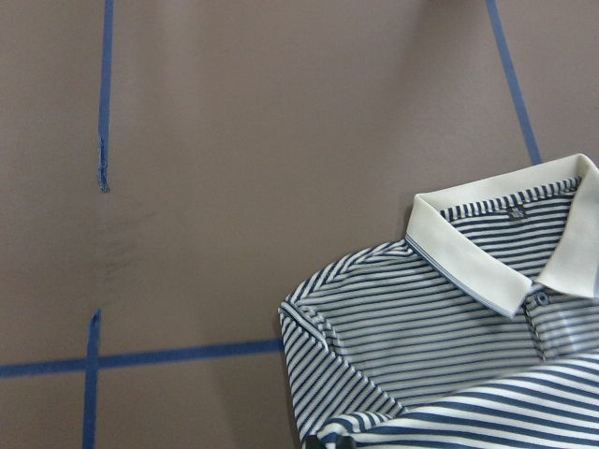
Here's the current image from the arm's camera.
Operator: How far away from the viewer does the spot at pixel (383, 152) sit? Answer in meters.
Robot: 0.404 meters
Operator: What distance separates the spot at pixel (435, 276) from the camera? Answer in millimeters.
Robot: 366 millimeters
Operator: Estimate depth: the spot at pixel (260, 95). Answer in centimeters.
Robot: 42.3 centimeters
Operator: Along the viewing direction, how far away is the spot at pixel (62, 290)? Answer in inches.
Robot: 14.5 inches
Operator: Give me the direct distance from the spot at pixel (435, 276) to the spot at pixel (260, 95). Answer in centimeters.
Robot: 23.5 centimeters
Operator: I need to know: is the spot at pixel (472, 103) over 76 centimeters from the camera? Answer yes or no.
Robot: no
